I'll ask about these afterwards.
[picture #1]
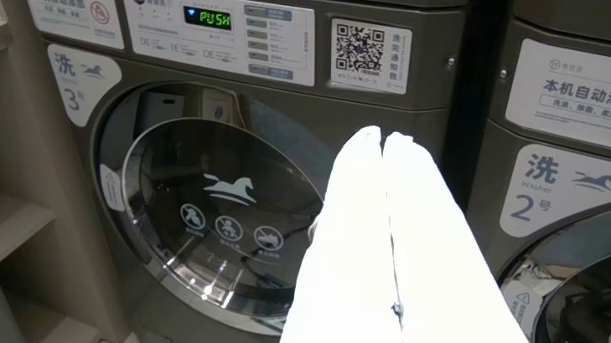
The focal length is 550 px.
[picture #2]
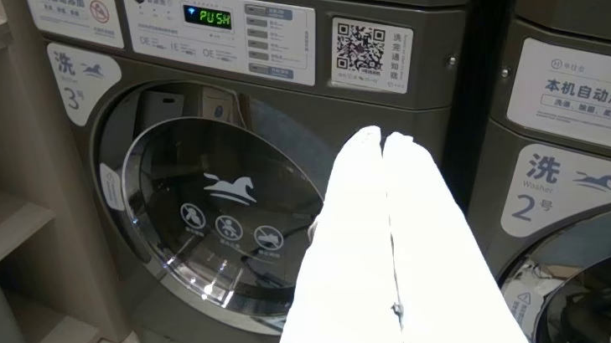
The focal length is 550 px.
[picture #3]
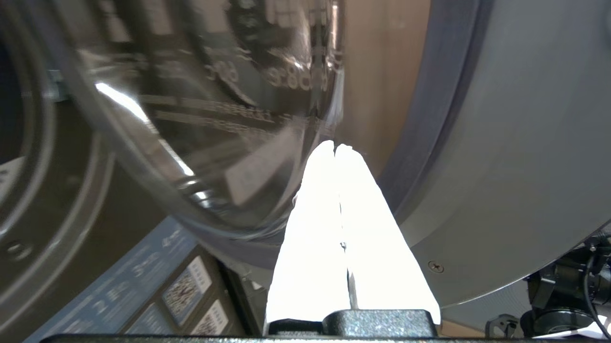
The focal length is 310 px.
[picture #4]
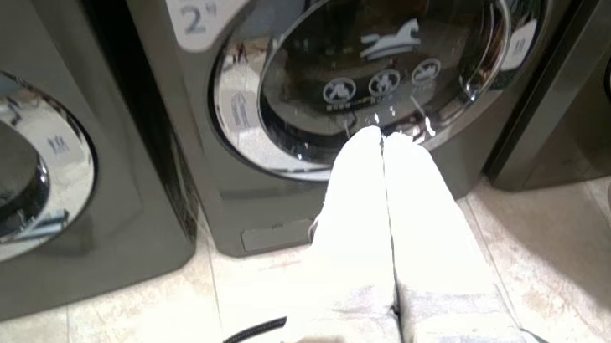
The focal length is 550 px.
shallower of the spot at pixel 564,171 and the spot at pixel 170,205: The spot at pixel 170,205
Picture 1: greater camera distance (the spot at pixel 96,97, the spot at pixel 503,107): The spot at pixel 96,97
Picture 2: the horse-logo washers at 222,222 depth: 99.1 cm
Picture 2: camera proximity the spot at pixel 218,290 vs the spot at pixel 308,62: The spot at pixel 308,62
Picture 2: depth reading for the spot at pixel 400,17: 64.0 cm
